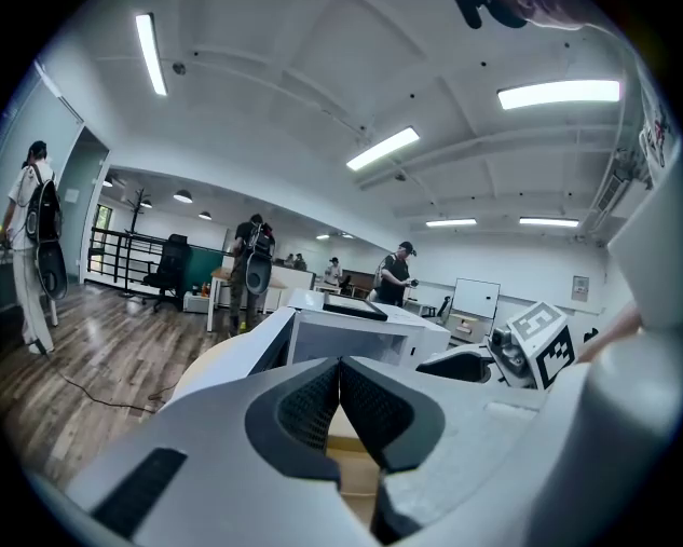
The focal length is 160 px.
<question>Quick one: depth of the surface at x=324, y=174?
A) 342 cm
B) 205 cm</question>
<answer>A</answer>
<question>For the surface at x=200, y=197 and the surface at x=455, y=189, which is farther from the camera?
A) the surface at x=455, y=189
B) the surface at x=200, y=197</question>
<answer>B</answer>
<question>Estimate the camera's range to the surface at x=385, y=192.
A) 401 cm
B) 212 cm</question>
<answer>A</answer>
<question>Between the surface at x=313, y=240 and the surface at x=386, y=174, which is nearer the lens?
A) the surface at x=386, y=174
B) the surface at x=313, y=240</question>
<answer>A</answer>
